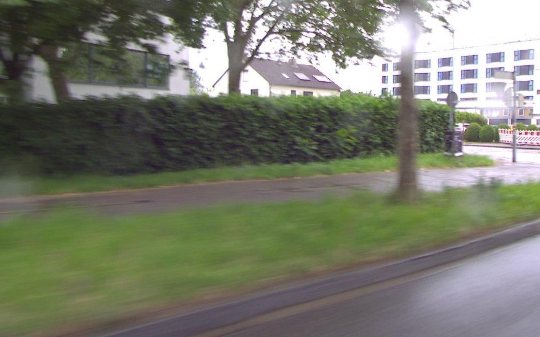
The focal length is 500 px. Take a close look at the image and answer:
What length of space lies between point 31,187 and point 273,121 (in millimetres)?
8130

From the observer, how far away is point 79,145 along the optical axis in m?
14.0

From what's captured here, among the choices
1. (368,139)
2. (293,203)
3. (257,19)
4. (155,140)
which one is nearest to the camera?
(293,203)

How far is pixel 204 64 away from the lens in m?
14.5

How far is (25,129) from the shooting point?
1325cm

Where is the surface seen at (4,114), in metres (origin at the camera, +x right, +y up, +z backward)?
(-6.49, 1.33, -13.14)

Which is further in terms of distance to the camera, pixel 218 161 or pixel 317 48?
pixel 317 48

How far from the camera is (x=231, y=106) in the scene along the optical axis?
1616 centimetres

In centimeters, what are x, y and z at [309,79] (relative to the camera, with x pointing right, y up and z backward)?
(578, 1238, -7188)

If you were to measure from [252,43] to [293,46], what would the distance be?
14.0 feet

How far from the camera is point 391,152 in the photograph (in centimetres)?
1994

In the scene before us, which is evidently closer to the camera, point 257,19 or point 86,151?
point 86,151

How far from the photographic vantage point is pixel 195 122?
1541 cm

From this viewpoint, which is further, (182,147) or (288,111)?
(288,111)

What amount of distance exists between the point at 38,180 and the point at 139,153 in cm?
366

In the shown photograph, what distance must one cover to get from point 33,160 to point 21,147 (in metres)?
0.42

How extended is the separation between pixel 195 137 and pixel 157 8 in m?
4.47

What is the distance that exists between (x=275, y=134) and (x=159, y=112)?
3.98 m

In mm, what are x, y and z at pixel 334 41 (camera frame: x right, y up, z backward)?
(3200, 6024, -24445)

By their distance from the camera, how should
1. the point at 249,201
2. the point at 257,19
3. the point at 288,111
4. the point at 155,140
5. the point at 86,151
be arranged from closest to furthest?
the point at 249,201 → the point at 86,151 → the point at 155,140 → the point at 288,111 → the point at 257,19

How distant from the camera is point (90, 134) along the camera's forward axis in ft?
46.3

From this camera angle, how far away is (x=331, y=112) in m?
18.1

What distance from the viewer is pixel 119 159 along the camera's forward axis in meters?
14.6
